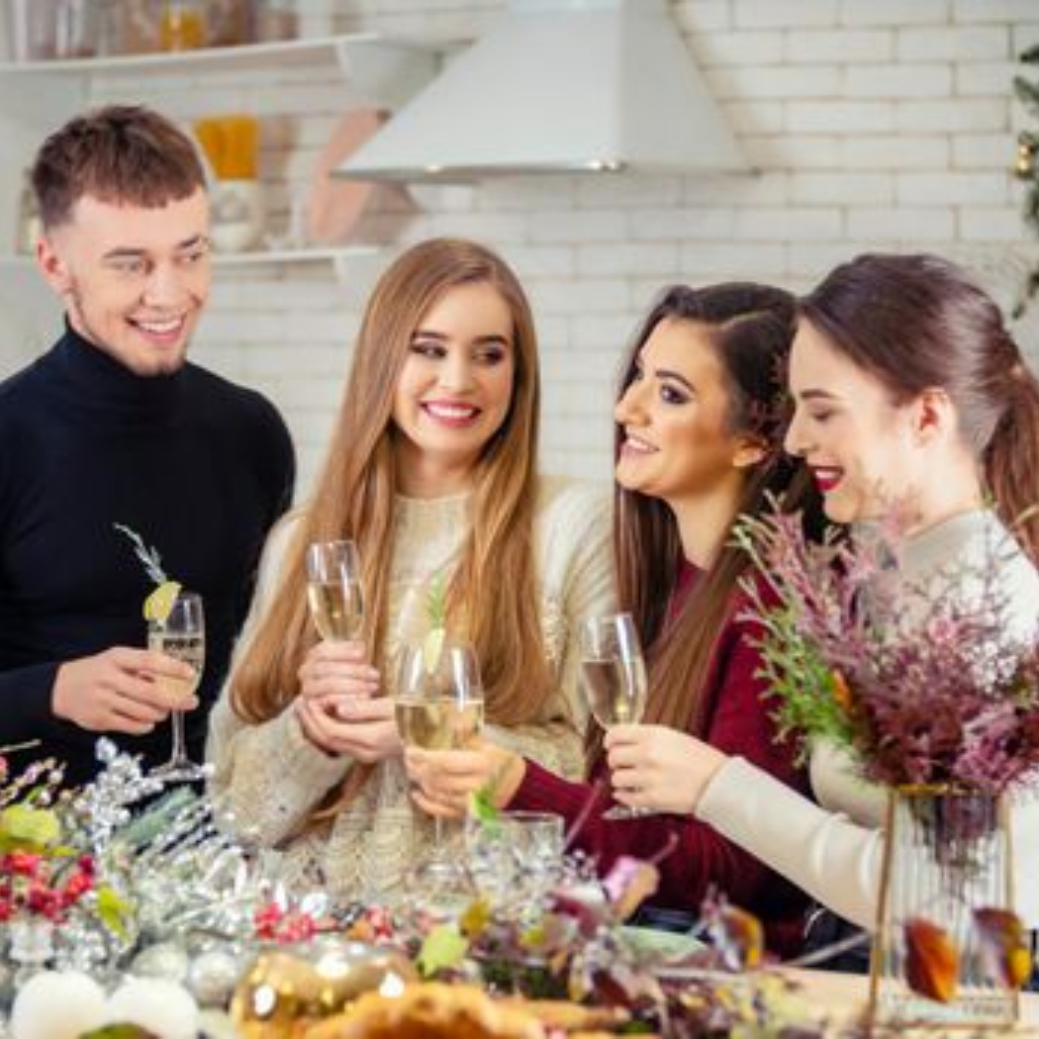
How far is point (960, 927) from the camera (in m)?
2.326
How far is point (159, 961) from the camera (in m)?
2.320
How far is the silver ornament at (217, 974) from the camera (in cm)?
231.8
